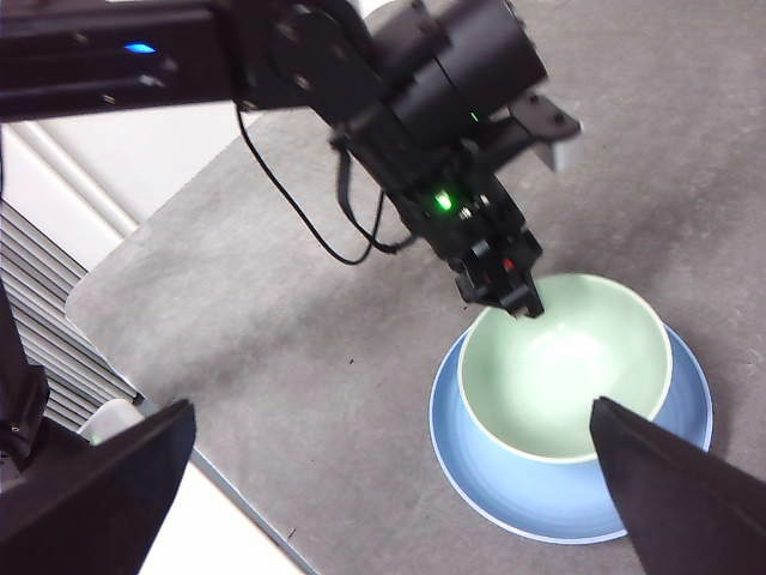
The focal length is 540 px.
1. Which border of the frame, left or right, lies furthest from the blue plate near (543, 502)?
left
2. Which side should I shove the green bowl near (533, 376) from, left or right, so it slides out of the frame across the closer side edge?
left
